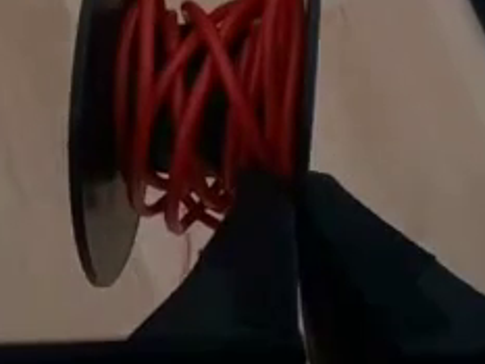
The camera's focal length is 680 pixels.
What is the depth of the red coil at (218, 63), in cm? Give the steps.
Real size ≈ 3.2 cm
Endpoints: (118, 58), (303, 69)
Size in pixels = √((303 - 118)² + (69 - 58)²) = 185 px
Distance from the camera = focal length × real size / size in pixels = 680 × 3.2 / 185 = 11.8 cm
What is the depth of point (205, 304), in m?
0.064
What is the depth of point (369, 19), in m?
0.400
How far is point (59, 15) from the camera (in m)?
0.335
